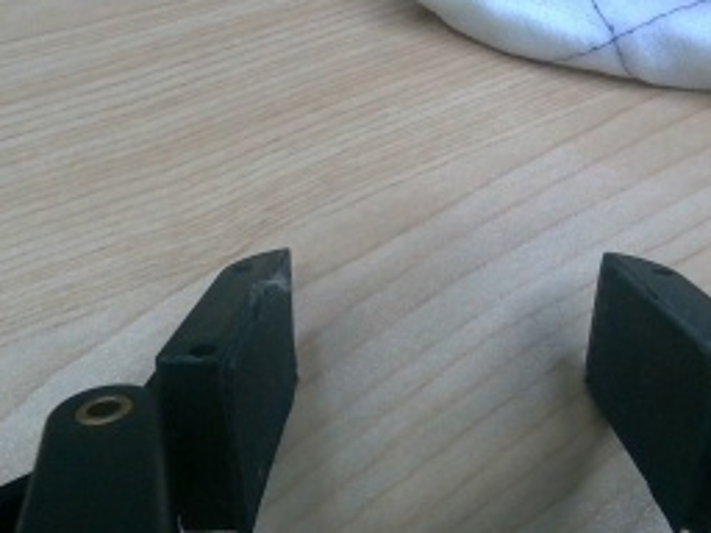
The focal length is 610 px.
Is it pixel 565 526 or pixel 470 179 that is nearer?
pixel 565 526

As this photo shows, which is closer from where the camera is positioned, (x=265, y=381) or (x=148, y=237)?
(x=265, y=381)

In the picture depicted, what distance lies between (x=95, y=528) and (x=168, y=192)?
8.8 centimetres

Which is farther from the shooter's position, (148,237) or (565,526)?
(148,237)

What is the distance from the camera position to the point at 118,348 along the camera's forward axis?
112 millimetres

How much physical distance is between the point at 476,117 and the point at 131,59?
0.085 m

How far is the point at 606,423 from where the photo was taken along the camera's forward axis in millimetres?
100

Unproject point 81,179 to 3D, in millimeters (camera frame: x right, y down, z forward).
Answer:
(-58, -19, 132)

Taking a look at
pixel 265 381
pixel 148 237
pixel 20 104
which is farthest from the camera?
pixel 20 104

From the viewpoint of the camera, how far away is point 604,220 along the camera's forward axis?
0.121 metres

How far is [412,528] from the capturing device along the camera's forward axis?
9.3 cm

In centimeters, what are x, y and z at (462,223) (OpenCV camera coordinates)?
(2.2, -0.9, 12.2)

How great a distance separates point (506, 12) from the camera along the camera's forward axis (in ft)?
0.450

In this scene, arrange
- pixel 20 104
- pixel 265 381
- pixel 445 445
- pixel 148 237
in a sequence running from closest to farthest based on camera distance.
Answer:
pixel 265 381 < pixel 445 445 < pixel 148 237 < pixel 20 104

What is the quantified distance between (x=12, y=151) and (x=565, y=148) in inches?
4.78

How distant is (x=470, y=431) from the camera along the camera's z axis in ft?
0.330

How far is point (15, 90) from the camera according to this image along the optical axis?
14.7 cm

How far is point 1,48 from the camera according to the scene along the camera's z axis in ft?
0.507

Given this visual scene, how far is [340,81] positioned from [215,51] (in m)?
0.033

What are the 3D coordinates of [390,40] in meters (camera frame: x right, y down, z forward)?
(0.009, -0.056, 0.151)

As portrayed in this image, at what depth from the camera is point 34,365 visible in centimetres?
11.1

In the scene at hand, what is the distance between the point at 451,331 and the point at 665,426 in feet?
0.144

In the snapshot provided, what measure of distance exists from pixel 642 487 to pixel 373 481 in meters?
0.044
